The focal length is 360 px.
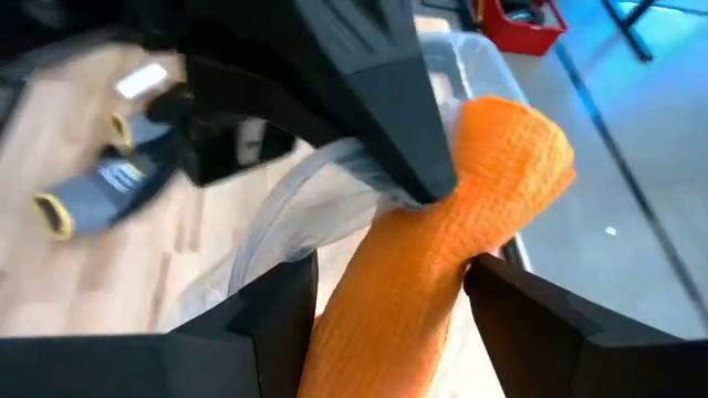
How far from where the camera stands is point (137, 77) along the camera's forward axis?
564 mm

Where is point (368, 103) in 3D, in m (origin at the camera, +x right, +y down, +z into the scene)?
(0.002, -0.022, 0.080)

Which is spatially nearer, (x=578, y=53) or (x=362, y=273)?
(x=362, y=273)

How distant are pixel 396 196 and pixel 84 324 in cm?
47.0

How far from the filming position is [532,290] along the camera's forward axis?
2.93 inches

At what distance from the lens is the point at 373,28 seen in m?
0.08

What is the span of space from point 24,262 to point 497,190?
55.2 centimetres

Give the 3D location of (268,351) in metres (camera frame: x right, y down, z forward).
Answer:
(-0.017, 0.027, 0.064)

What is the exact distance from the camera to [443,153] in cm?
8.7

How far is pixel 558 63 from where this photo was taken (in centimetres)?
240.8

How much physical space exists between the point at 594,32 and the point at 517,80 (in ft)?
3.69

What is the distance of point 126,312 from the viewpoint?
0.42 metres

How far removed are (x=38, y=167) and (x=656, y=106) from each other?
3.15 meters

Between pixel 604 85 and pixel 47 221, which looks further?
pixel 604 85

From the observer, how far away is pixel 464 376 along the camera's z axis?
0.46m

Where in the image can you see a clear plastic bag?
[292, 210]

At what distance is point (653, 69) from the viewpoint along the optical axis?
8.582 ft

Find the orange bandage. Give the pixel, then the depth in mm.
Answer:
[476, 189], 96 mm

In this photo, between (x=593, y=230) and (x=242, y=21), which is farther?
(x=593, y=230)
